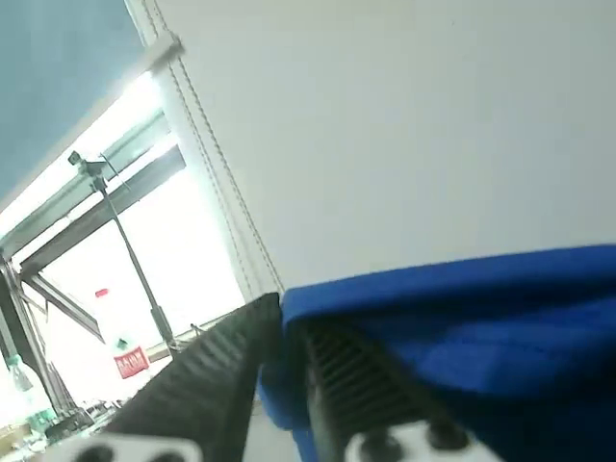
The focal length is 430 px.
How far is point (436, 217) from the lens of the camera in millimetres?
566

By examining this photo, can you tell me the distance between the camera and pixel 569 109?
19.24 inches

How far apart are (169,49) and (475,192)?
55.1 centimetres

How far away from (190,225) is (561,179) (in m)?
1.030

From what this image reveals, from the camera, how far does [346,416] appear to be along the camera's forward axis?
85mm

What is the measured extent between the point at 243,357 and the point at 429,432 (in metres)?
0.044

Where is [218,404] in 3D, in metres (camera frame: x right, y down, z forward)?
(-0.017, 0.034, 0.087)

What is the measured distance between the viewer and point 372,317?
128 millimetres

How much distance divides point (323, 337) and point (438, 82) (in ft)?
1.690

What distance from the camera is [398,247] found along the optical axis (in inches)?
23.33

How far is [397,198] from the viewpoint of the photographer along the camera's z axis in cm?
58.6

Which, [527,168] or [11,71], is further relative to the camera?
[11,71]

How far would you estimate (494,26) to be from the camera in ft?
1.681

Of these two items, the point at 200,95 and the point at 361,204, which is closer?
the point at 361,204

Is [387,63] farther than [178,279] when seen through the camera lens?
No

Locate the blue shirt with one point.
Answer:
[462, 319]

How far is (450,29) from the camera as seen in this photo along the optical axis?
53.4cm

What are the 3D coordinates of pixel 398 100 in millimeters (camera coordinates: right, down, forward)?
(122, -173, 572)
